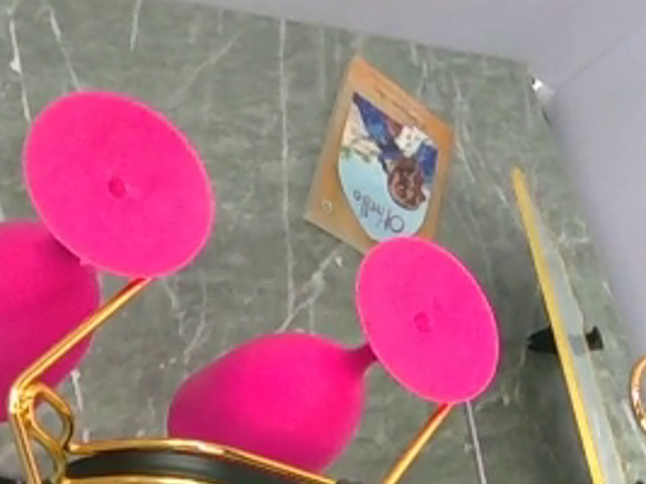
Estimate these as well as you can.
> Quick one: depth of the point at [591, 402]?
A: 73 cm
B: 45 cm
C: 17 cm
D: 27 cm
A
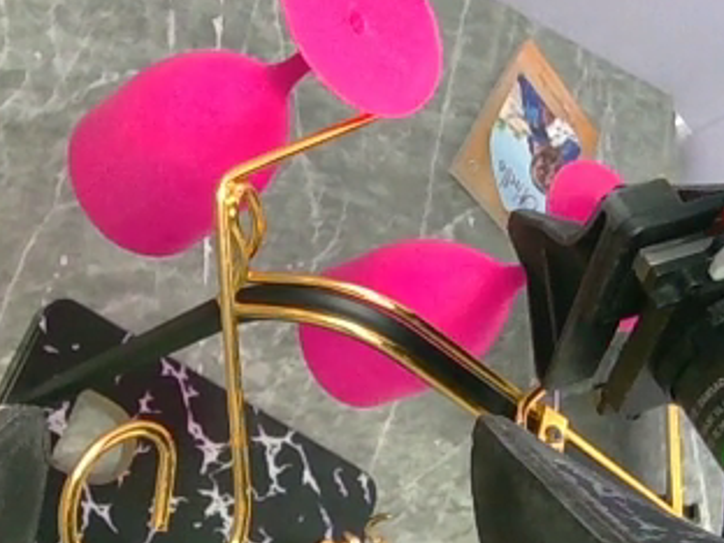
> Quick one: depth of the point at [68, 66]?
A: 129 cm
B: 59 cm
B
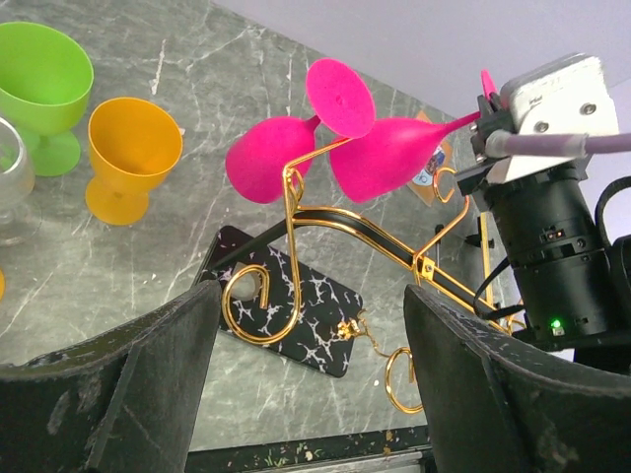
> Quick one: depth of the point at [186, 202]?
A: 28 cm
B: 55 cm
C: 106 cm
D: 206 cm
B
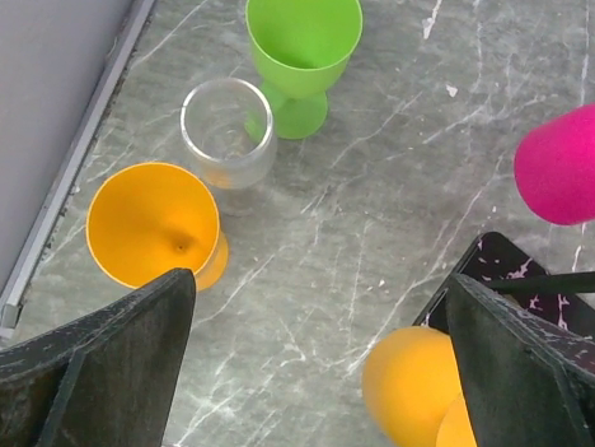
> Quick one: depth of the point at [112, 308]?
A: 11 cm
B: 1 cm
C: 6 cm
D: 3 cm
A
